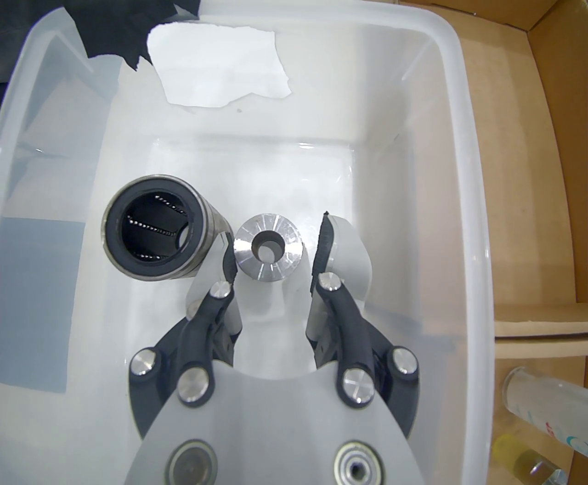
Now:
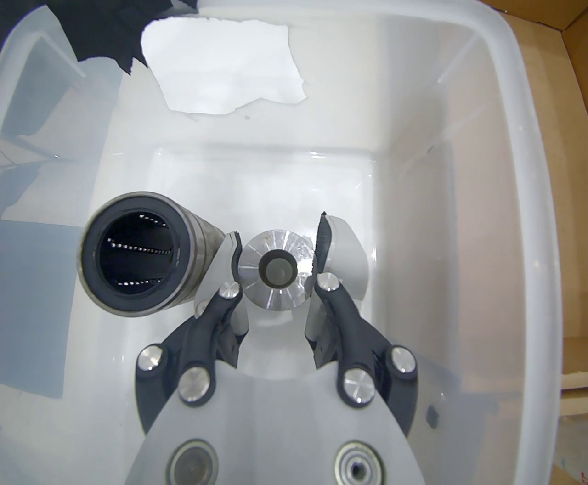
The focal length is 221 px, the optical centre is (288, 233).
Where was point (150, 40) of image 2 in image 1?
[155, 41]
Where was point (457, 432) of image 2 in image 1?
[422, 370]
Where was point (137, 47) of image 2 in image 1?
[143, 47]
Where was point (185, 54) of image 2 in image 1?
[185, 54]
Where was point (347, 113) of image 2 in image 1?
[328, 107]
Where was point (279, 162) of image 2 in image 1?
[268, 152]
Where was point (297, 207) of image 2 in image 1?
[285, 193]
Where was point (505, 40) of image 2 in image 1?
[453, 43]
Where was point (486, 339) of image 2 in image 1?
[439, 286]
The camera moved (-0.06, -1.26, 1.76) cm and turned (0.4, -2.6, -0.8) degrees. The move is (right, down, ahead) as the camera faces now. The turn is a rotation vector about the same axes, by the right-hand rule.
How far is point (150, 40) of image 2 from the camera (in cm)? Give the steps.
Match in image 1: (155, 41)
Lens distortion: too large to triangulate
Depth ≈ 8.9 cm
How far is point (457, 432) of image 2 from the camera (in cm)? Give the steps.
Match in image 1: (422, 370)
Lens distortion: too large to triangulate
Depth ≈ 7.8 cm
